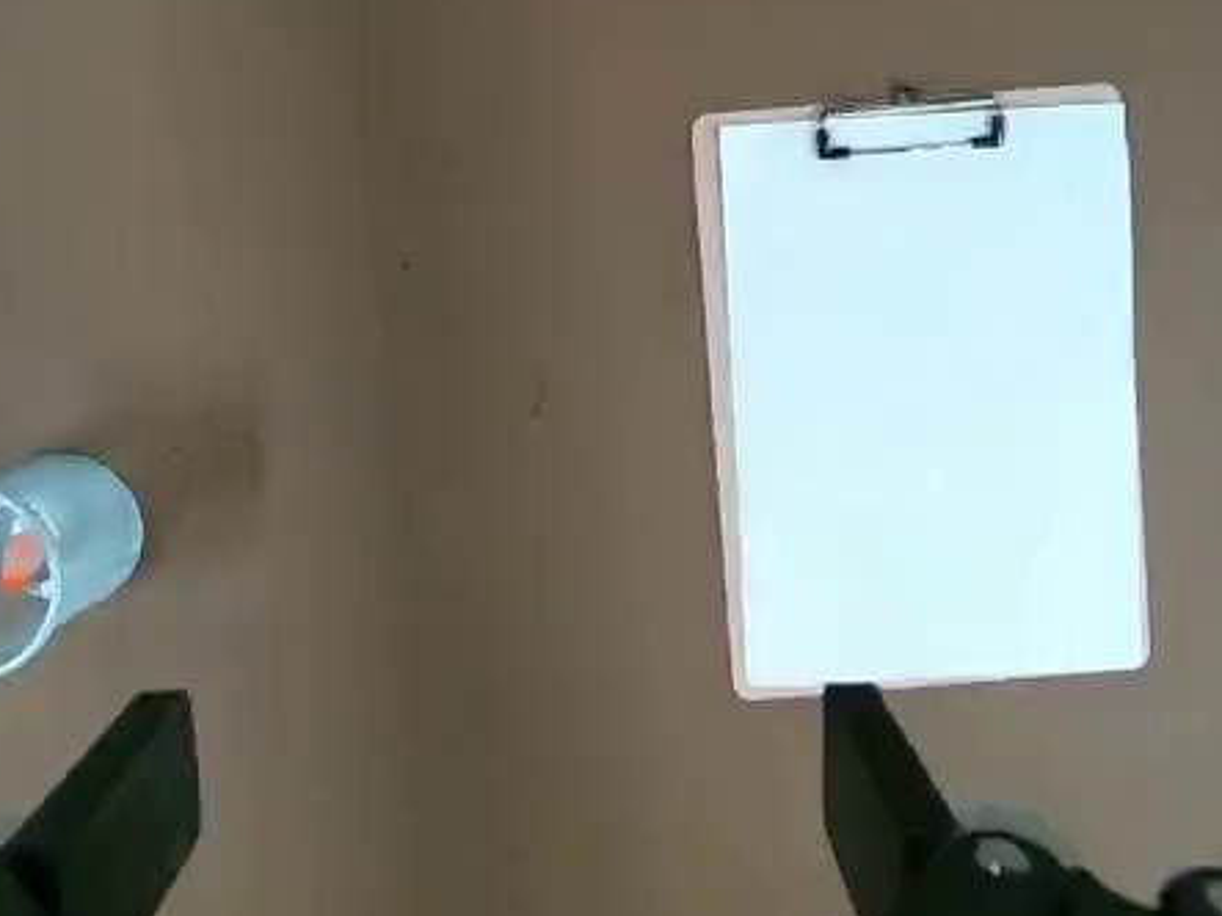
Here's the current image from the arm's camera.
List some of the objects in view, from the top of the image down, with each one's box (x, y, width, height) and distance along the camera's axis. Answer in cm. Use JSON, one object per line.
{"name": "clipboard with white paper", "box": [692, 86, 456, 609], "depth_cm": 56.2}
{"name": "small orange object", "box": [0, 530, 44, 63], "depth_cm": 52.7}

